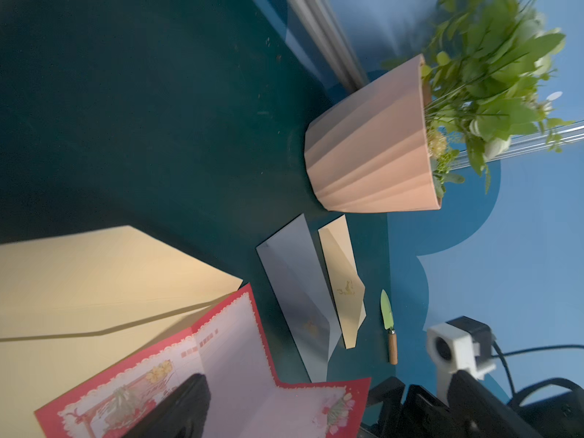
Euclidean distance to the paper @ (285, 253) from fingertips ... 9.4 inches
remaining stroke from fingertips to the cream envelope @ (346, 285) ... 10.9 inches
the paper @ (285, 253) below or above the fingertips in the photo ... above
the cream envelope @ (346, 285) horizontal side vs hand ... right
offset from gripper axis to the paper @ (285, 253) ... 2.3 inches to the left / 3.2 inches down
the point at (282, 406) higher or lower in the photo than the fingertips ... lower
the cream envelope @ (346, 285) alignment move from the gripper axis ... 1.2 inches to the right / 7.0 inches down
